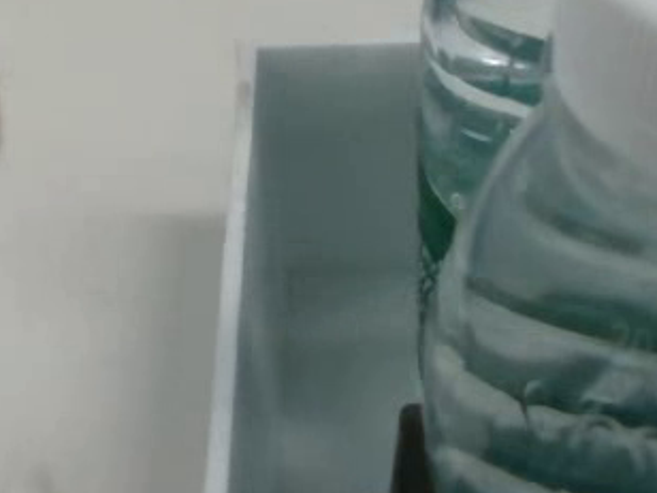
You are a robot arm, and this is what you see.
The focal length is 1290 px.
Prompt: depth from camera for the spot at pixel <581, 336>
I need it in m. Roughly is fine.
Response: Roughly 0.13 m from the viewpoint.

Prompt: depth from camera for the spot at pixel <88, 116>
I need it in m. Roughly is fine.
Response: Roughly 0.38 m from the viewpoint.

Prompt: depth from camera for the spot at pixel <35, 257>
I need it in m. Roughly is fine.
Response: Roughly 0.34 m from the viewpoint.

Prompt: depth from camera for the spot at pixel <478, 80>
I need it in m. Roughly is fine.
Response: Roughly 0.19 m from the viewpoint.

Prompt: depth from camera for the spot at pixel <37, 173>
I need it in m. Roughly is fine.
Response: Roughly 0.36 m from the viewpoint.

